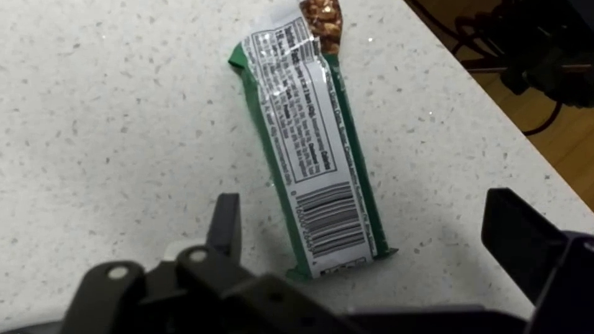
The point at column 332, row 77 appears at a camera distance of 19 cm.
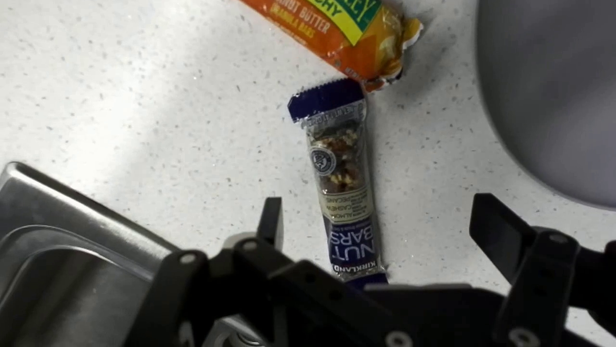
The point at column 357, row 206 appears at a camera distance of 23 cm.
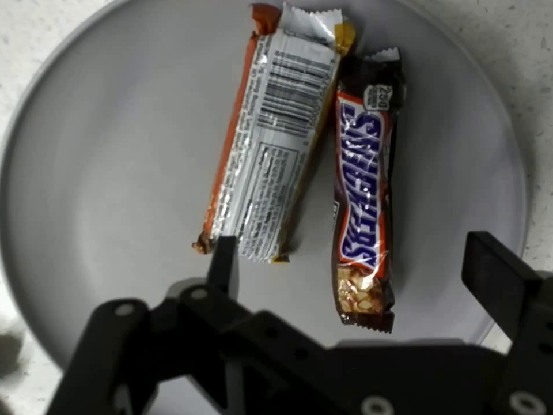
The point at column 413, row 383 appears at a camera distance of 8 cm.
